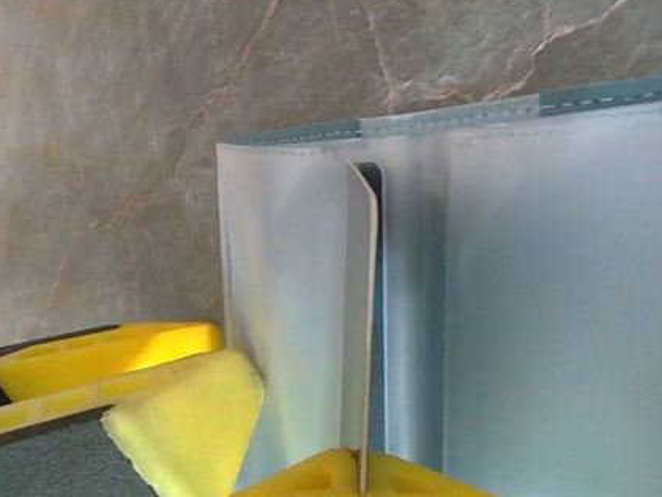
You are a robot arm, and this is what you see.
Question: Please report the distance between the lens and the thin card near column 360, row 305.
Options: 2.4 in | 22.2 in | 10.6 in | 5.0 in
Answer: 5.0 in

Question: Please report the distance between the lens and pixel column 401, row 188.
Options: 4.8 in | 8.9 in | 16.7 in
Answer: 4.8 in

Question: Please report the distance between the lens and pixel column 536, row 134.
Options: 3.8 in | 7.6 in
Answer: 3.8 in

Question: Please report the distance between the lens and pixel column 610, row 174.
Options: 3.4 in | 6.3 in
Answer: 3.4 in

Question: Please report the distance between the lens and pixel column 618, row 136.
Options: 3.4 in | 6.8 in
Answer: 3.4 in

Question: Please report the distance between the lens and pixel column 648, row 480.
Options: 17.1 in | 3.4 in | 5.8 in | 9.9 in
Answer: 3.4 in

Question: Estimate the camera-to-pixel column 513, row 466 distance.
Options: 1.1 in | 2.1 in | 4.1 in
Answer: 4.1 in

